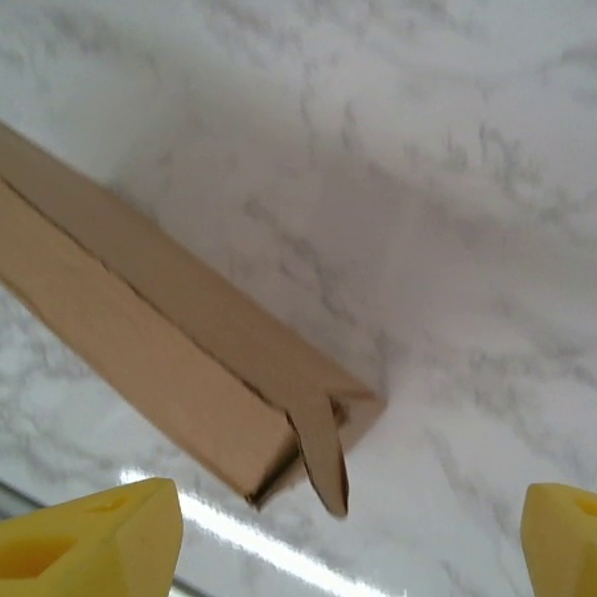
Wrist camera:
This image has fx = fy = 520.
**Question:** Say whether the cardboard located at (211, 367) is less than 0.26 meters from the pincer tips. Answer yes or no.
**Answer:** yes

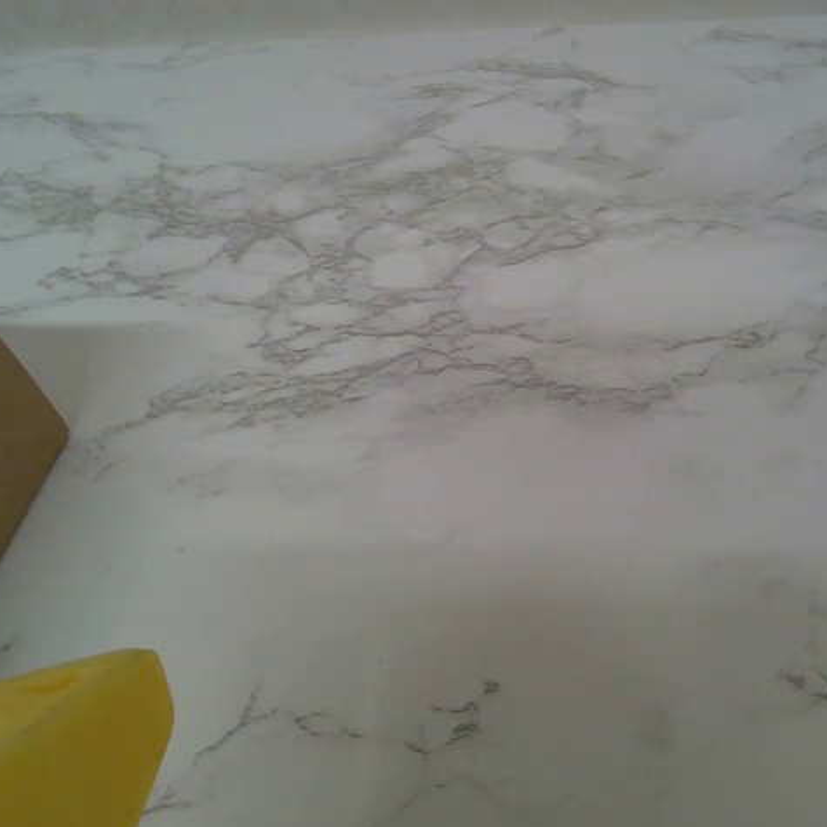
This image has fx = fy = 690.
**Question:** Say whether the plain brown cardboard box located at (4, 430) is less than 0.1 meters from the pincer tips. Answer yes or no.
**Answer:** no

